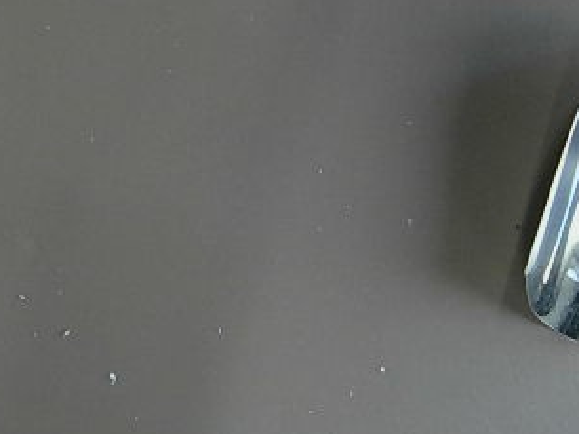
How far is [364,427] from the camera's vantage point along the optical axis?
0.375m

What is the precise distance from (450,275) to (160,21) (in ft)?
0.544

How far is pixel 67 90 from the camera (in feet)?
1.243

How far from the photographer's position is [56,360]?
375 mm

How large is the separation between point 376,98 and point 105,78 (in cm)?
11.7

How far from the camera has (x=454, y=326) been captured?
1.236ft

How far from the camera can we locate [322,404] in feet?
1.231

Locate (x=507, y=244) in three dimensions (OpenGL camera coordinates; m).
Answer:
(0.093, -0.012, -0.378)

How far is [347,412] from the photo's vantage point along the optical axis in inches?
14.77

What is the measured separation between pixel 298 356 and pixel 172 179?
0.305ft

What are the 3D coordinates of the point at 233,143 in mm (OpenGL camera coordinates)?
(-24, 32, -378)

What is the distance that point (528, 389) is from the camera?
0.376 meters

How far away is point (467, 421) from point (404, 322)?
0.049 m

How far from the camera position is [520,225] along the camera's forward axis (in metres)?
0.378

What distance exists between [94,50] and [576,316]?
0.765ft

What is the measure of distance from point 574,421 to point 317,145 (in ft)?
0.525

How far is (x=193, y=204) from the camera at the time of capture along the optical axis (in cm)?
37.8

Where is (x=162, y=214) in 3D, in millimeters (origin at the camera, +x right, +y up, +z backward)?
(-54, 1, -377)
